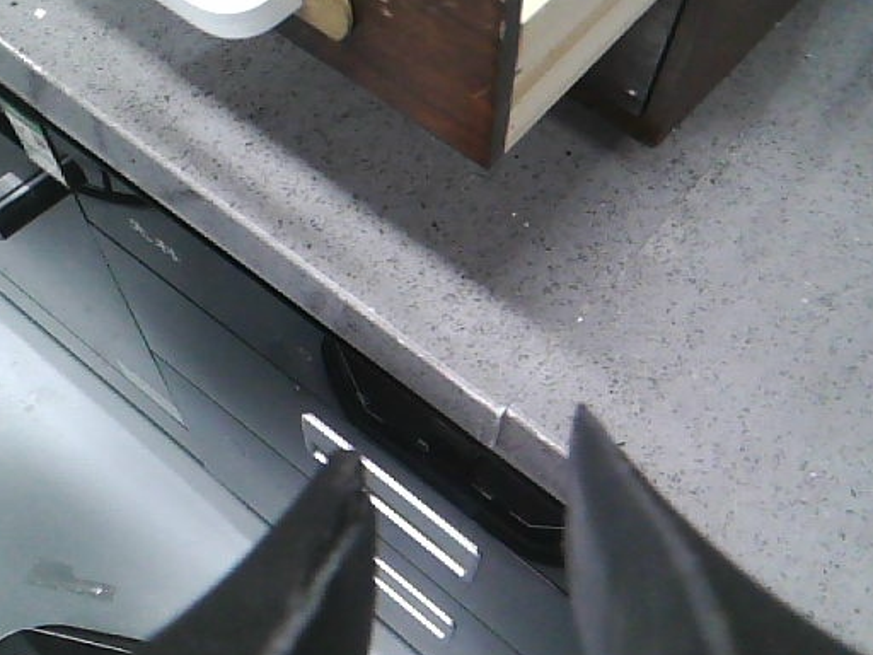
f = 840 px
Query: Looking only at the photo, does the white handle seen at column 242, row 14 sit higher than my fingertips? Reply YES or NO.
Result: YES
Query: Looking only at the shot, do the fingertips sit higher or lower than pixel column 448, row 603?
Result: higher
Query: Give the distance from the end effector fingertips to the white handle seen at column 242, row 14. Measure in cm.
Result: 20.1
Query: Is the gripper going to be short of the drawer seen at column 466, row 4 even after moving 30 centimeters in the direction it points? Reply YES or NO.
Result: NO
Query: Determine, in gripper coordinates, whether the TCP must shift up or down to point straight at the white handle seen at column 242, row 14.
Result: up
